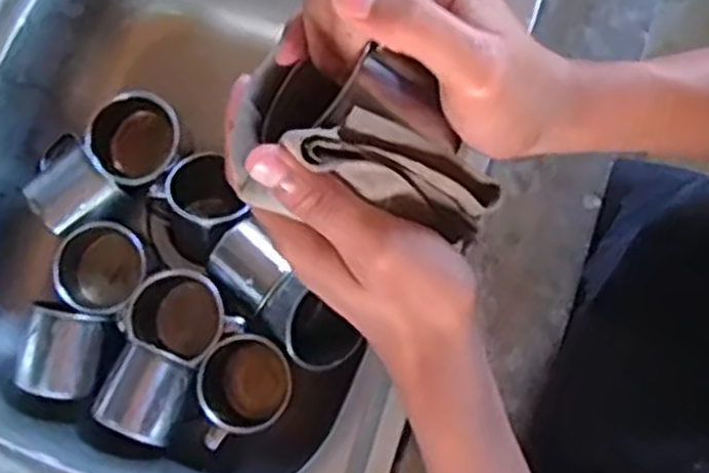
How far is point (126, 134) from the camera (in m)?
0.622
